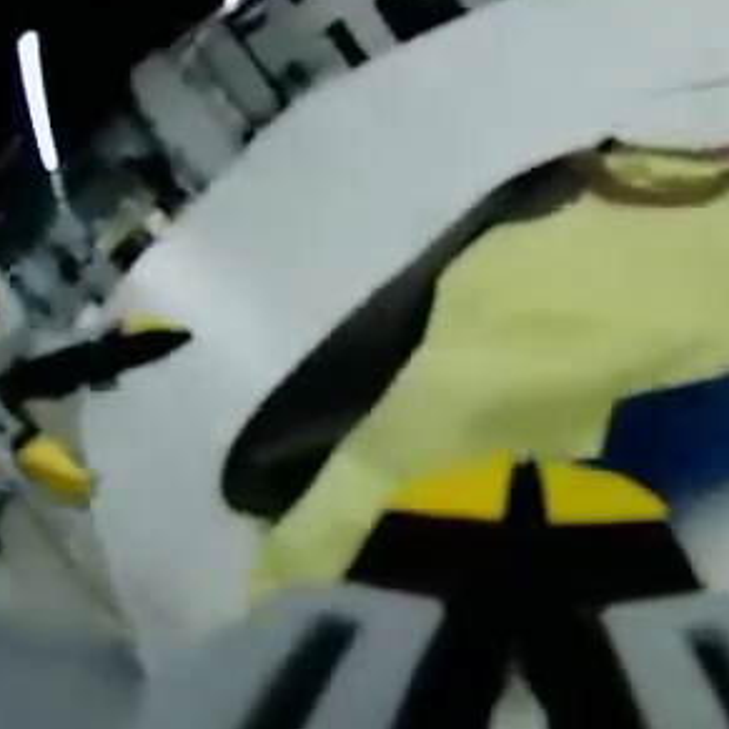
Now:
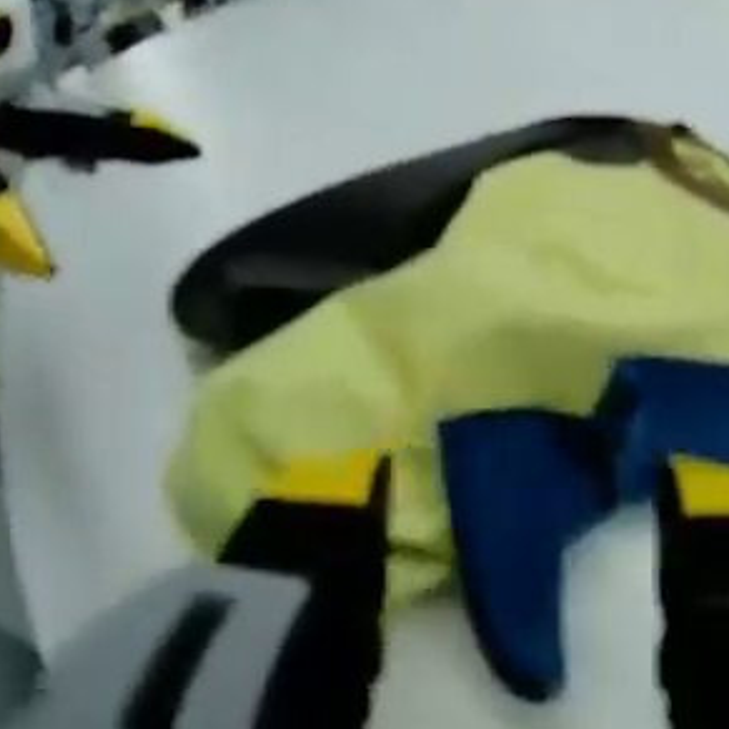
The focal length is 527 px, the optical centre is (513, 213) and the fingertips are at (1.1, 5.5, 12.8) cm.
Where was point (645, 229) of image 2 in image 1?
[596, 263]
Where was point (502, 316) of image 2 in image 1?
[488, 406]
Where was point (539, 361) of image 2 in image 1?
[536, 434]
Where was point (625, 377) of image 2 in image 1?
[621, 418]
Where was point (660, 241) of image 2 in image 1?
[613, 269]
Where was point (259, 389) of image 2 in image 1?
[291, 551]
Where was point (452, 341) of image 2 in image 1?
[451, 447]
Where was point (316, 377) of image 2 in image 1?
[336, 524]
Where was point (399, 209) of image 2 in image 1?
[383, 337]
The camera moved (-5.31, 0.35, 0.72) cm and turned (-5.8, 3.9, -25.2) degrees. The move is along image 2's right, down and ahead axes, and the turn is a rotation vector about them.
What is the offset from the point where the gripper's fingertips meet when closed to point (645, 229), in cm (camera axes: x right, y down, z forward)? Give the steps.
Match in image 1: (596, 263)
Lens distortion: small
With the camera's turn undone = (596, 263) rotated by (5.8, -3.9, 25.2) degrees = (543, 233)
Parallax in x = 543 - 645 = -102 px
Pixels from centre = 543 - 513 = 30 px
Depth = (focal length × move right - pixels from centre × move ahead) / parallax = (527 × (-5.31) - 30 × 0.72) / (-102) = (-2798.37 - 21.6) / (-102) = -2819.97 / (-102) = 27.6 cm
Right of the camera ≈ 7.1 cm
Down from the camera ≈ 0.8 cm
Offset = (right, down, depth) - fingertips = (7.1, 0.8, 27.6) - (1.1, 5.5, 12.8) = (6.0, -4.7, 14.8) cm
Between the fingers? no
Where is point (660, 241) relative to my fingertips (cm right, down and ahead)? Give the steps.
Match in image 1: (613, 269)
Lens distortion: small
With the camera's turn undone = (613, 269) rotated by (5.8, -3.9, 25.2) degrees = (555, 246)
Parallax in x = 555 - 660 = -105 px
Pixels from centre = 555 - 513 = 42 px
Depth = (focal length × move right - pixels from centre × move ahead) / parallax = (527 × (-5.31) - 42 × 0.72) / (-105) = (-2798.37 - 30.24) / (-105) = -2828.61 / (-105) = 26.9 cm
Right of the camera ≈ 7.7 cm
Down from the camera ≈ 1.5 cm
Offset = (right, down, depth) - fingertips = (7.7, 1.5, 26.9) - (1.1, 5.5, 12.8) = (6.6, -4.0, 14.1) cm
Between the fingers? no
